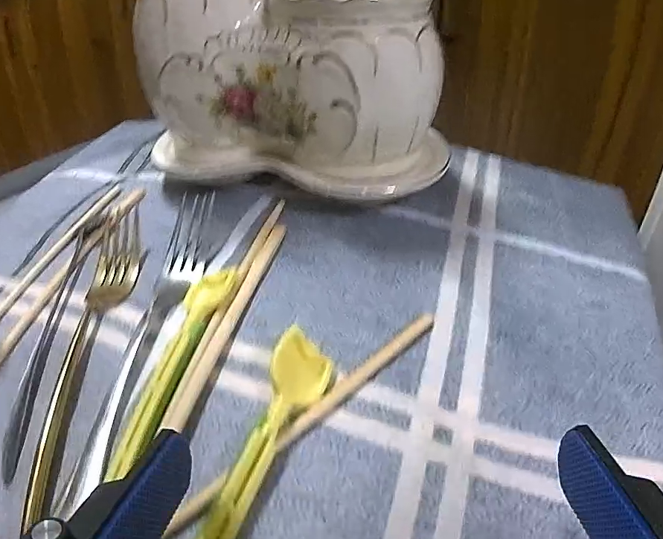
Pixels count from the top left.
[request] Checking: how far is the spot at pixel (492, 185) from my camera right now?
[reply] About 26.3 centimetres from the camera.
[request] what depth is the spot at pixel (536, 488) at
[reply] The camera is 12.6 centimetres from the spot at pixel (536, 488).
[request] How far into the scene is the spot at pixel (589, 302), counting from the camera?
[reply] Approximately 18.6 centimetres.
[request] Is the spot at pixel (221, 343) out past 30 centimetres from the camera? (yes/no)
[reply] No
